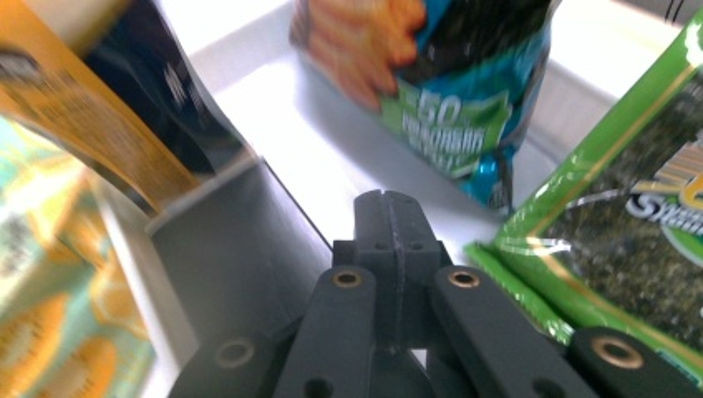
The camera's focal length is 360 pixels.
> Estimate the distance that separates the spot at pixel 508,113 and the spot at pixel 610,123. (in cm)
4.0 centimeters.
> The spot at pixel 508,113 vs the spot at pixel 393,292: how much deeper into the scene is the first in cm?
5.2 centimeters.
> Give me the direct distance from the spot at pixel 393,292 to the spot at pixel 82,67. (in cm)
9.3 centimeters.
